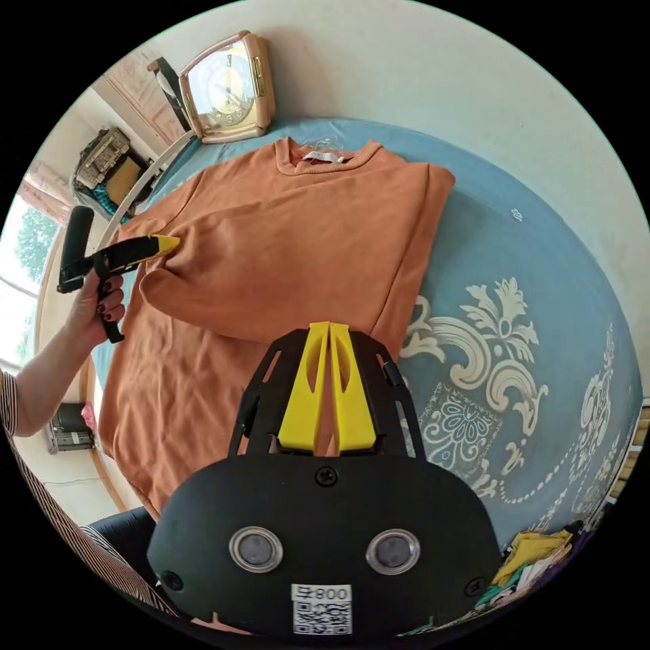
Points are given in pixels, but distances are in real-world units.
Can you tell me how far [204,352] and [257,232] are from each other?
0.613 ft

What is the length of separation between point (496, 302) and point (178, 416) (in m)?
0.48

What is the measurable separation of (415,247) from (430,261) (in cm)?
2.8

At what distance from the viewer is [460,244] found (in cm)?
20.3

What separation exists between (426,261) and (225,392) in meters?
0.30

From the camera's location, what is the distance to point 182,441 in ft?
0.71

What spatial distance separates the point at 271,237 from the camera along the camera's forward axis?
0.24 m

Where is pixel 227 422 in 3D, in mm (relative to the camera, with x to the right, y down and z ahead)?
(-136, 124, 216)

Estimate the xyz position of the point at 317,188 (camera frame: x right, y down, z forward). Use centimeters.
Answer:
(-1.6, -21.1, 23.8)

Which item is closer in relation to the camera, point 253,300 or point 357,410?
point 357,410

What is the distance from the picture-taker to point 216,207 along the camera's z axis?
294 mm

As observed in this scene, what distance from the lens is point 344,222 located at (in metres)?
0.23

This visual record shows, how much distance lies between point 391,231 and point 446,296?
0.336 feet

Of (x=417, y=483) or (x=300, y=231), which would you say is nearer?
(x=417, y=483)

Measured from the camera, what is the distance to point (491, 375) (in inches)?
6.84

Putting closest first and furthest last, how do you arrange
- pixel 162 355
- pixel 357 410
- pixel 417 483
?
pixel 417 483
pixel 357 410
pixel 162 355

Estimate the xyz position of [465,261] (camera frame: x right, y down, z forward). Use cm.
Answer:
(17.7, -8.9, 19.9)

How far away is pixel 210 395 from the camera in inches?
8.83

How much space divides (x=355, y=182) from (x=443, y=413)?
0.33m

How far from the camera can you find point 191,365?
0.24 metres

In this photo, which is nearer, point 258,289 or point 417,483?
point 417,483

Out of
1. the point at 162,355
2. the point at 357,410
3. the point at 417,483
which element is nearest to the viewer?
the point at 417,483

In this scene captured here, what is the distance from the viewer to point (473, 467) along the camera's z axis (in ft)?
0.52
